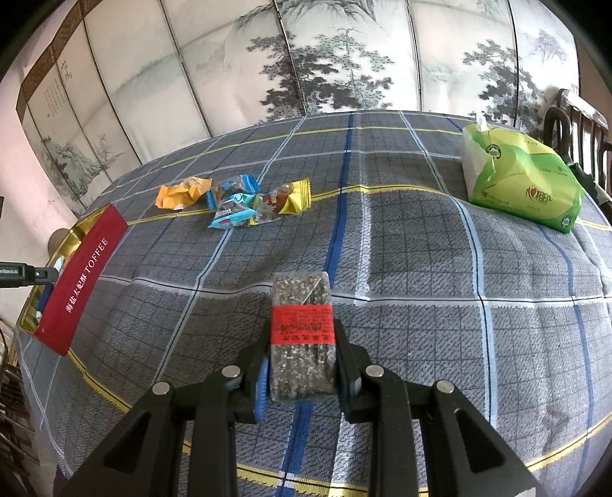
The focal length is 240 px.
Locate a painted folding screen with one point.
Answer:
[337,53]

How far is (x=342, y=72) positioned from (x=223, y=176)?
75.1 cm

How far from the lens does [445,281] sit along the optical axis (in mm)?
132

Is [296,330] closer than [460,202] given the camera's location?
Yes

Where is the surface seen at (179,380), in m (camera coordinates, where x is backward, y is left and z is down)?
(-0.128, 0.081, 0.076)

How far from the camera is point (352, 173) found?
0.776ft

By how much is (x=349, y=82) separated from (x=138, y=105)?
103.6 centimetres

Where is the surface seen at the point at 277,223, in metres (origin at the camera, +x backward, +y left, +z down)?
(-0.208, 0.021, -0.037)

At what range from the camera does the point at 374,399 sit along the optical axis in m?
0.07

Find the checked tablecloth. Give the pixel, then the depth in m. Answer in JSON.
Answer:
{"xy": [420, 249], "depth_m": 0.153}

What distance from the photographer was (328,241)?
178 mm

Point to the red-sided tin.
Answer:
[80, 283]

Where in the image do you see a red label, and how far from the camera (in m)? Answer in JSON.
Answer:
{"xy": [301, 317], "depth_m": 0.102}

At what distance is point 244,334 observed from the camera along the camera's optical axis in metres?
0.14

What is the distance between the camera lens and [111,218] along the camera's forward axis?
0.877 ft

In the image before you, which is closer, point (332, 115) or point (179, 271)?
point (179, 271)

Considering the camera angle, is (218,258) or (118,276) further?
(118,276)

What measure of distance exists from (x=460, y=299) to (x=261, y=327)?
0.13 meters

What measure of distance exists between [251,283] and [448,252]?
14.4 centimetres

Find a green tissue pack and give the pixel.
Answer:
(520,179)

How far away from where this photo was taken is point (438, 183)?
0.668 ft

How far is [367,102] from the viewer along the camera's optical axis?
2.483ft
